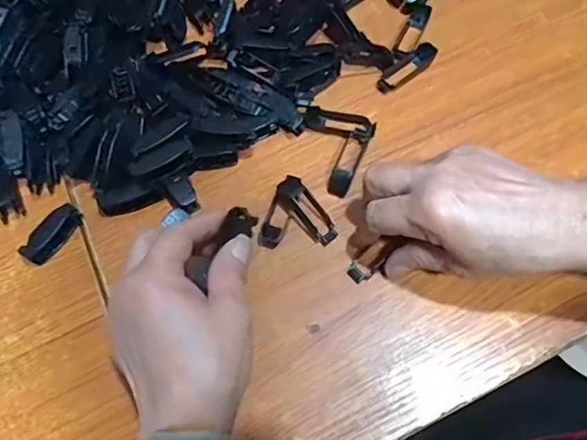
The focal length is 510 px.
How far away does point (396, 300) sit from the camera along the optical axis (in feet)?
1.156

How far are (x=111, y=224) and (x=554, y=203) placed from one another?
0.303 m

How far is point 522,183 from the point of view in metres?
0.292

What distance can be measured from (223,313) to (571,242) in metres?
0.190

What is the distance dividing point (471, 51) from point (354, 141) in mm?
134

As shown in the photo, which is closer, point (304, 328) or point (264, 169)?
point (304, 328)

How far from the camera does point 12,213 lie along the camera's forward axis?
1.296 feet

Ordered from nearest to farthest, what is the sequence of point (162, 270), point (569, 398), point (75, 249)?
point (162, 270)
point (75, 249)
point (569, 398)

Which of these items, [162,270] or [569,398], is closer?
[162,270]

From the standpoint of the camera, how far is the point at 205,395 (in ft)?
0.833

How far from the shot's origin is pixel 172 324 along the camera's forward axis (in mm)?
262

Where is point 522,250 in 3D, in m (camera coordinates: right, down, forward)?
(0.126, 0.017, 0.283)

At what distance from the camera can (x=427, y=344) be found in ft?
1.116

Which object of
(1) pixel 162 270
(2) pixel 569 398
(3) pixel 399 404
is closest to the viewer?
(1) pixel 162 270

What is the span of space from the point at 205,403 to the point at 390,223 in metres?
0.148

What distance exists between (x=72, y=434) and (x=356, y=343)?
194 mm

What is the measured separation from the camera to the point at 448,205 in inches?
11.30

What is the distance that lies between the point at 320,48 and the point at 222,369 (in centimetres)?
27.9

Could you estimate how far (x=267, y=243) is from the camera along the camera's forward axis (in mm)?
374

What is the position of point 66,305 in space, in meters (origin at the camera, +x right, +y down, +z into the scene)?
(-0.163, 0.061, 0.368)

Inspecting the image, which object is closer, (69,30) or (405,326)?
(405,326)

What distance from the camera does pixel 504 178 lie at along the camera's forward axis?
296 mm

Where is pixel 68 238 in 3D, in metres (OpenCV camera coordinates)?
(-0.169, 0.014, 0.387)
